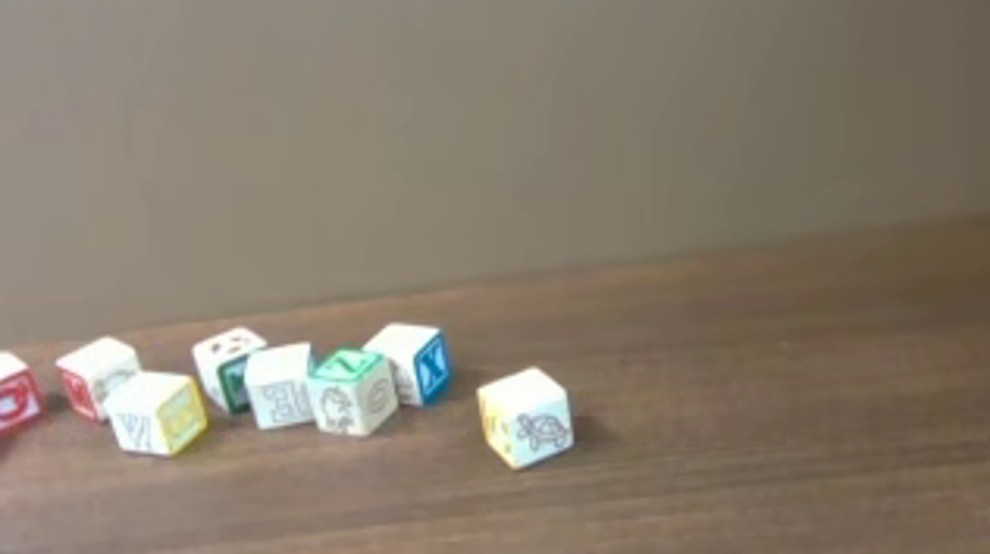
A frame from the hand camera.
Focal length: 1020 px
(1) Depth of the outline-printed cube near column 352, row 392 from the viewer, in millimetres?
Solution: approximately 482mm
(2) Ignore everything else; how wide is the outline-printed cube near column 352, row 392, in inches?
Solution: approximately 1.6in
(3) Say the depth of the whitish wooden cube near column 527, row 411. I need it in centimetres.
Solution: approximately 44.6cm
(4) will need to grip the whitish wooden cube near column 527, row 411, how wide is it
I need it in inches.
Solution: approximately 1.4in
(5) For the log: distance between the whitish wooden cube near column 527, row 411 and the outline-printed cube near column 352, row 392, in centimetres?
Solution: approximately 9.2cm
